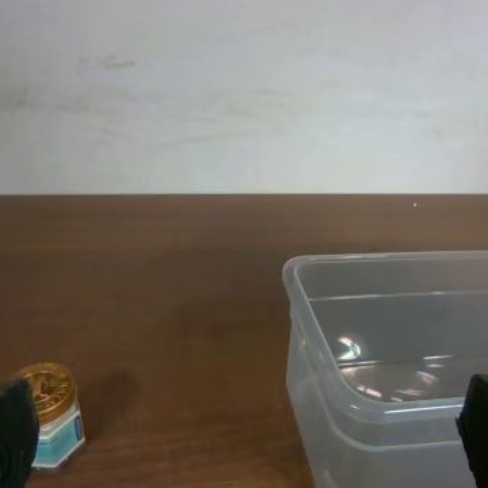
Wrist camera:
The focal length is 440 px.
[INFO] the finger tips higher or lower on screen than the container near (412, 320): lower
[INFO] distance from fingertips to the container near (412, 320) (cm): 27
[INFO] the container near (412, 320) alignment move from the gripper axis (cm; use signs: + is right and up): [12, -13]
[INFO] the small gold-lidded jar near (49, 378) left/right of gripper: left
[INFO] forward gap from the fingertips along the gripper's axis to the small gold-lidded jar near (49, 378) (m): 0.12
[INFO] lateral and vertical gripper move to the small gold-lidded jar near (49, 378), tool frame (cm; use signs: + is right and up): [-12, -11]
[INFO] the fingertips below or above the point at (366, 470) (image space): above
